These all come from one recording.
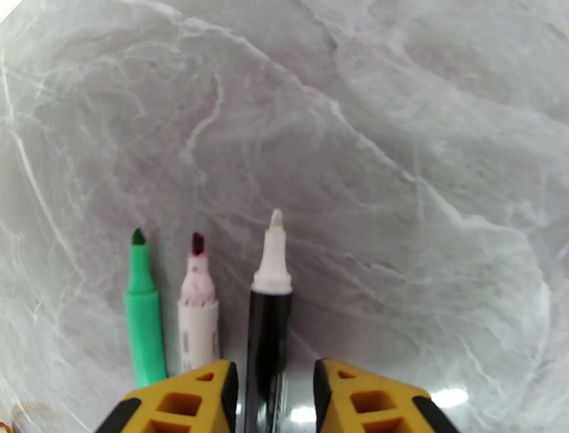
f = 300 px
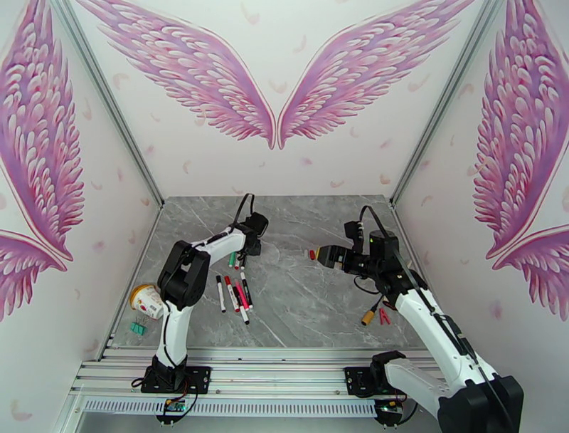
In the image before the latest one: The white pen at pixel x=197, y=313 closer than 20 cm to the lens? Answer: yes
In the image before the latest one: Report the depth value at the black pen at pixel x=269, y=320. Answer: 9.5 cm
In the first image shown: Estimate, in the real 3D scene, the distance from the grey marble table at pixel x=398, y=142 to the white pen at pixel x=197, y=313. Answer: 9.6 cm
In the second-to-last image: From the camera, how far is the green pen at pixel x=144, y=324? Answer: 10.6 cm
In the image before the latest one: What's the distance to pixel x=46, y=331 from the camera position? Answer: 13.3 cm
